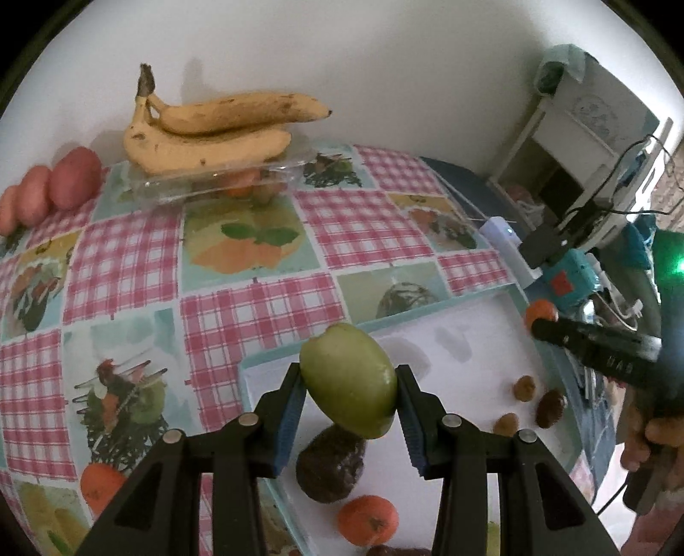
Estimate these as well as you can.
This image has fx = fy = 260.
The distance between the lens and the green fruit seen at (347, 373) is 10.1 centimetres.
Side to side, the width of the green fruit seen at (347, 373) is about 3.6 centimetres.
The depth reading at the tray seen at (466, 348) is 22.9 centimetres.
